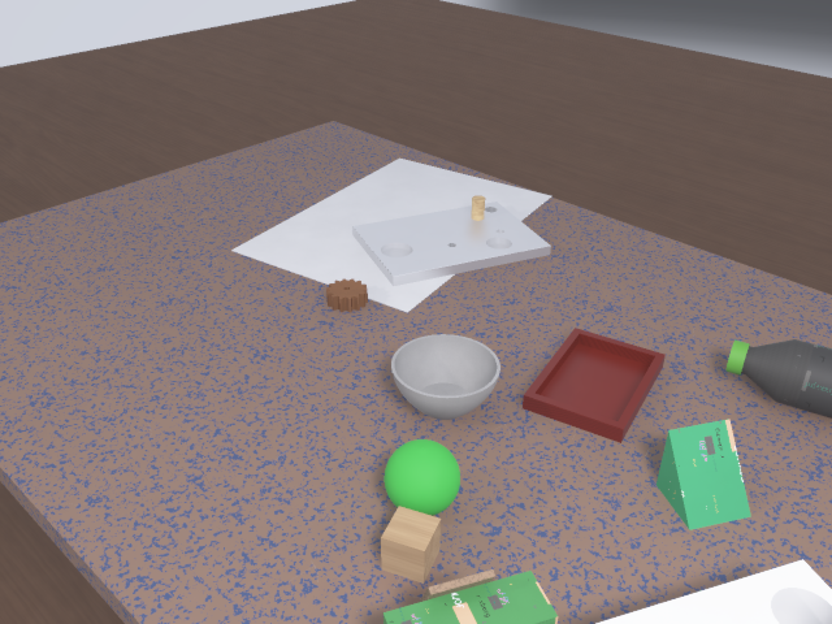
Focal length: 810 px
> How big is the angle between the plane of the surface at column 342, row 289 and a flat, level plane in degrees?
0 deg
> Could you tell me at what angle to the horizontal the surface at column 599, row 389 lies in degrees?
0 deg
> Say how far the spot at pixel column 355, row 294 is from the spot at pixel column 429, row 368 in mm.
151 mm
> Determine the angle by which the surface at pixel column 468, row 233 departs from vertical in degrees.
90 deg
